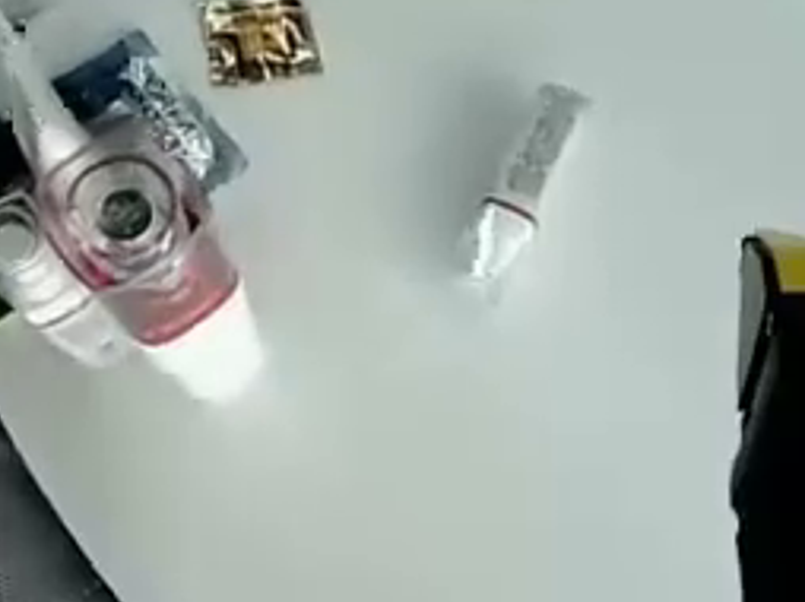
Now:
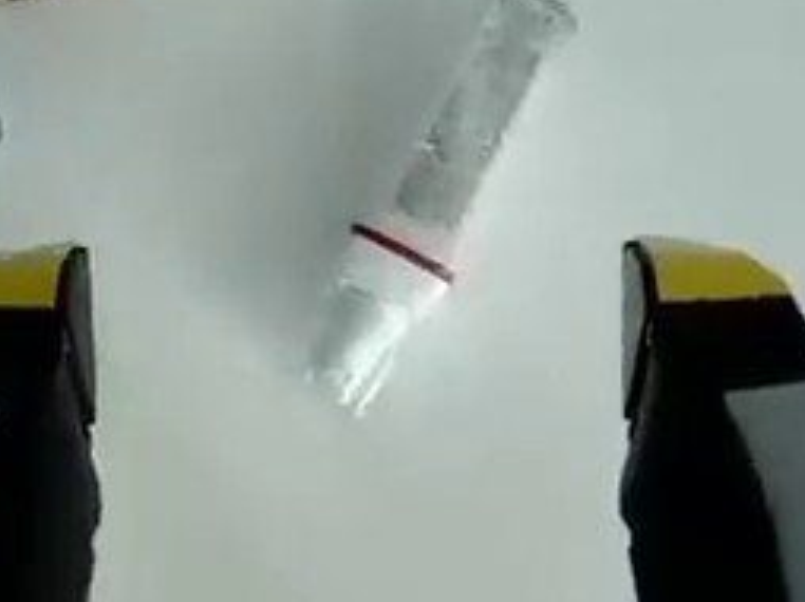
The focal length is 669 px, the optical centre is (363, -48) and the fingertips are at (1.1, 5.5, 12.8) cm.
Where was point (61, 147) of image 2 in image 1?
[287, 174]
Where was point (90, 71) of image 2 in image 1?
[304, 129]
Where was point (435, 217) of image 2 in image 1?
[528, 193]
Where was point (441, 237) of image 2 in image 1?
[531, 203]
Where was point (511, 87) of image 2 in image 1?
[559, 133]
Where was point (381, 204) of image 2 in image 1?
[498, 187]
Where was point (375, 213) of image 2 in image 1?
[496, 190]
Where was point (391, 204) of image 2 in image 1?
[504, 186]
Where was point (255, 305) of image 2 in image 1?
[418, 256]
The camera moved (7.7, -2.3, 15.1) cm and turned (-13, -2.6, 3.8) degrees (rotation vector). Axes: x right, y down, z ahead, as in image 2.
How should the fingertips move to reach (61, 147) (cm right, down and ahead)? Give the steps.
Same point in image 1: (287, 174)
Lens distortion: too large to triangulate
Depth by eye ≈ 18.6 cm
Right of the camera ≈ -9.4 cm
Down from the camera ≈ 6.1 cm
From the fingertips = (right, down, depth) − fingertips = (-9.4, 6.1, 18.6) − (1.1, 5.5, 12.8) = (-10.5, 0.6, 5.8) cm
Between the fingers? no
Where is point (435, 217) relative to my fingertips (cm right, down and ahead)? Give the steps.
Same point in image 1: (528, 193)
Lens distortion: too large to triangulate
Depth by eye ≈ 14.6 cm
Right of the camera ≈ 1.7 cm
Down from the camera ≈ 6.1 cm
From the fingertips = (right, down, depth) − fingertips = (1.7, 6.1, 14.6) − (1.1, 5.5, 12.8) = (0.6, 0.6, 1.8) cm
Between the fingers? no
